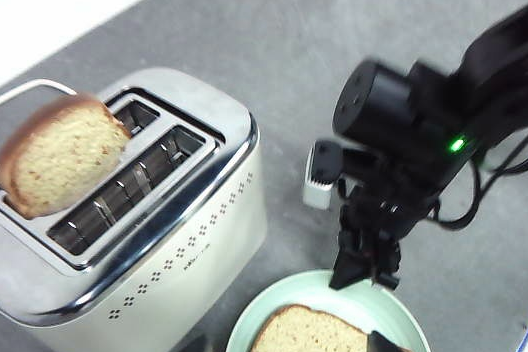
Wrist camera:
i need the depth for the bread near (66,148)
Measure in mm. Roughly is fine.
355
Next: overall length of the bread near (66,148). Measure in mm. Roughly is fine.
103
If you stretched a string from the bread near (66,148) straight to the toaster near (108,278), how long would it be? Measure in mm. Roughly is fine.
114
